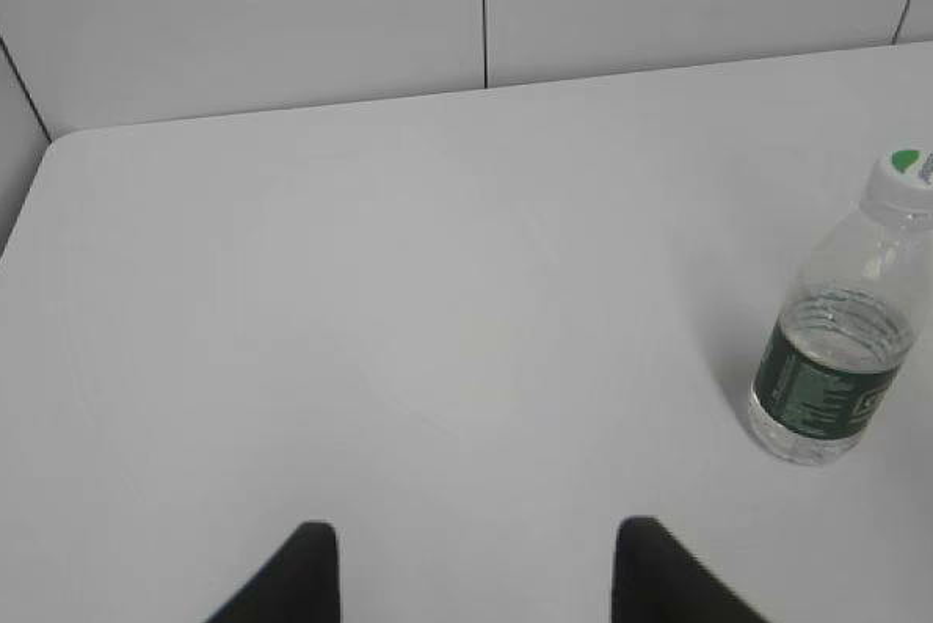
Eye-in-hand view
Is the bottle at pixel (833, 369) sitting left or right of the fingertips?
right
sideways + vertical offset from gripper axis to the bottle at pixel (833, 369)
right 16.6 centimetres, then down 5.8 centimetres
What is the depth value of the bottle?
about 35.6 centimetres
